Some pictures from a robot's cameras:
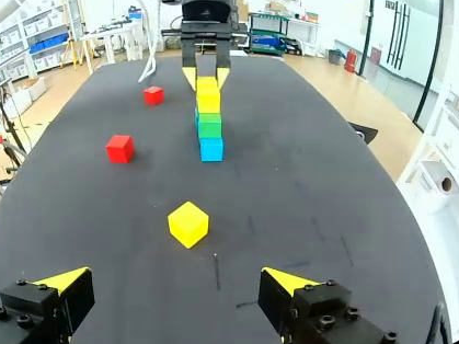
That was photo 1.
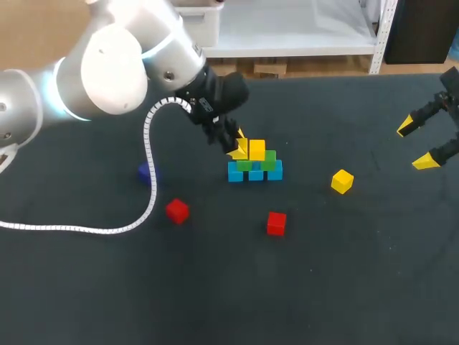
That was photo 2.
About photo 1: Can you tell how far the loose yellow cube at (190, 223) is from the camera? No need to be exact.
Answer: 217 millimetres
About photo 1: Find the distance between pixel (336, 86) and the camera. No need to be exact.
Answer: 2845 millimetres
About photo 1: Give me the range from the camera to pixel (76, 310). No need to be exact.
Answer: 64 millimetres
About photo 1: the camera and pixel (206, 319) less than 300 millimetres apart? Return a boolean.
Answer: true
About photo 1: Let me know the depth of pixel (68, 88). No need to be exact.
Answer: 2467 millimetres
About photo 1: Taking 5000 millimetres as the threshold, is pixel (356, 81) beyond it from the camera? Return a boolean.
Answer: false
